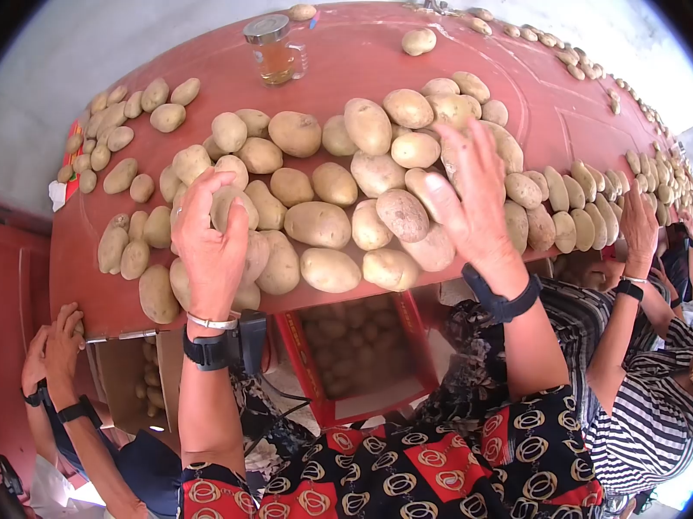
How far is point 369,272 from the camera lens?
12.68 inches

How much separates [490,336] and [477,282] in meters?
0.111

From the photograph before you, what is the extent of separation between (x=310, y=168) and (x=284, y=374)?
1.928 feet

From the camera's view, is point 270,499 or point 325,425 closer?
point 270,499

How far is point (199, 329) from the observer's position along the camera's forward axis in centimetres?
21.8

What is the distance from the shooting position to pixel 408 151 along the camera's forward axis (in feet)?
0.991

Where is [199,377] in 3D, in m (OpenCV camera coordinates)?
(-0.147, 0.116, 0.219)

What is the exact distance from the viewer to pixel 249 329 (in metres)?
0.255

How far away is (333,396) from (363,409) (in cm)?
15.9

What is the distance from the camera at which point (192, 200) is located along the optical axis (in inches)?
7.53

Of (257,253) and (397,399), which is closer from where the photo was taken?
(257,253)

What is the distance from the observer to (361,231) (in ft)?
1.057

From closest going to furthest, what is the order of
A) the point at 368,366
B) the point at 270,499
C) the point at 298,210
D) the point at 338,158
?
the point at 270,499
the point at 298,210
the point at 338,158
the point at 368,366

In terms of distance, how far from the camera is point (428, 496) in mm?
173

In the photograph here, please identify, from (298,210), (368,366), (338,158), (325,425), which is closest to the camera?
(298,210)

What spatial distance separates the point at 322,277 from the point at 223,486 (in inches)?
10.62

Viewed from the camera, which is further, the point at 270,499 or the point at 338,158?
the point at 338,158

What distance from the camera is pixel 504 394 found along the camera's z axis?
0.285 m

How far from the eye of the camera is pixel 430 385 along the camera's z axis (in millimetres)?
494

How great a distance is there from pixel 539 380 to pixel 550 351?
0.114 ft

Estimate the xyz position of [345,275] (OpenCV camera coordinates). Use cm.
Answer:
(-0.2, 1.9, 31.0)

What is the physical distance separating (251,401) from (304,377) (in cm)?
17.6

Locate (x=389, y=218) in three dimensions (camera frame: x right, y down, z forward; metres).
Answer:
(0.048, -0.046, 0.291)
